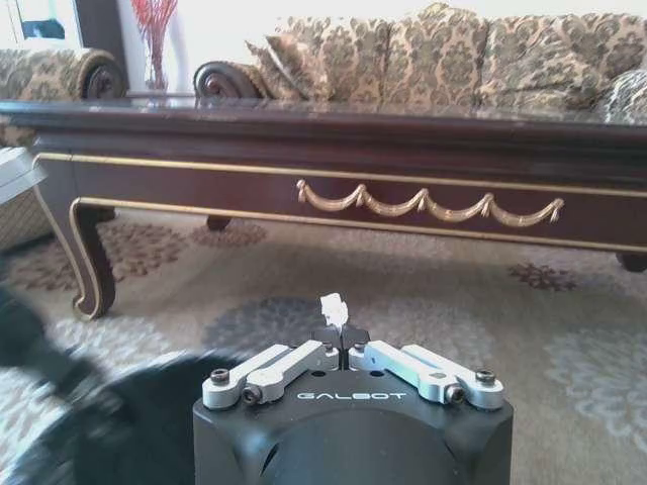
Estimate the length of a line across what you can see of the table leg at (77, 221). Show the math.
Real size ≈ 37.2 cm
Edges: (58, 161), (105, 311)
Size in pixels = √((105 - 58)² + (311 - 161)²) = 157 px
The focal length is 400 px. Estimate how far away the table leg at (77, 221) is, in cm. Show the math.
Depth = focal length · real size / size in pixels = 400 · 37.2 / 157 = 94.8 cm
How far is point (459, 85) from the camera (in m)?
2.143
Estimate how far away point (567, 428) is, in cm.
68.7
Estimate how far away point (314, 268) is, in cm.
129.0
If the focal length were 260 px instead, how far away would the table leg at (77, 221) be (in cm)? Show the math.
Depth = focal length · real size / size in pixels = 260 · 37.2 / 157 = 61.6 cm
